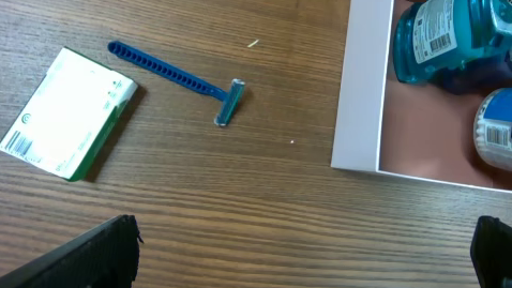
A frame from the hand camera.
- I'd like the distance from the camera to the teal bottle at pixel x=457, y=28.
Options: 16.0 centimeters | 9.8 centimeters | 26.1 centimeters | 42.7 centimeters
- 26.1 centimeters
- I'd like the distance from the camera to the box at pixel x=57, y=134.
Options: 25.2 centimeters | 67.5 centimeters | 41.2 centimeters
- 25.2 centimeters
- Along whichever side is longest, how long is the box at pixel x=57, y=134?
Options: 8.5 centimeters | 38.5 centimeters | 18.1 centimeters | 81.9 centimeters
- 8.5 centimeters
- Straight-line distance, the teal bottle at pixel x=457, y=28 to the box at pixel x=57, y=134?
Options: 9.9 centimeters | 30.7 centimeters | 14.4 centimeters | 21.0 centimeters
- 30.7 centimeters
